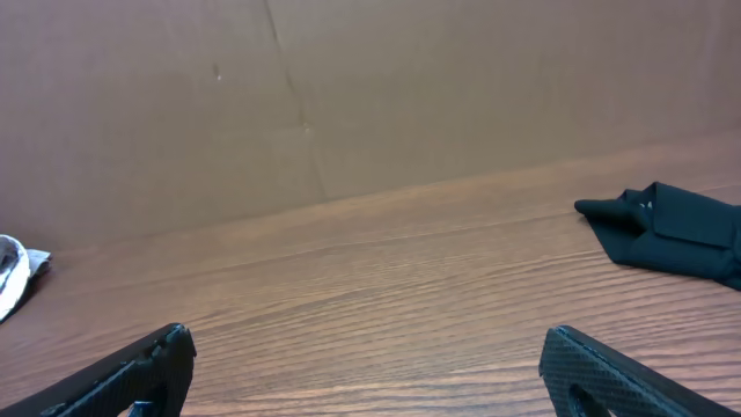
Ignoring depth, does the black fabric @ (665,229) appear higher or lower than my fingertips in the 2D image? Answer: higher
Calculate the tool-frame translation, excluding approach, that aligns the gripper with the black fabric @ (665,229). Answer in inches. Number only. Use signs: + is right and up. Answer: [10.8, -3.6]
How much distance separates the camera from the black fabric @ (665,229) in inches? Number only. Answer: 13.6
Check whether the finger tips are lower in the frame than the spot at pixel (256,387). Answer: no
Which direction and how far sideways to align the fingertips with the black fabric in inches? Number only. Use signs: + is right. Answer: 10.8
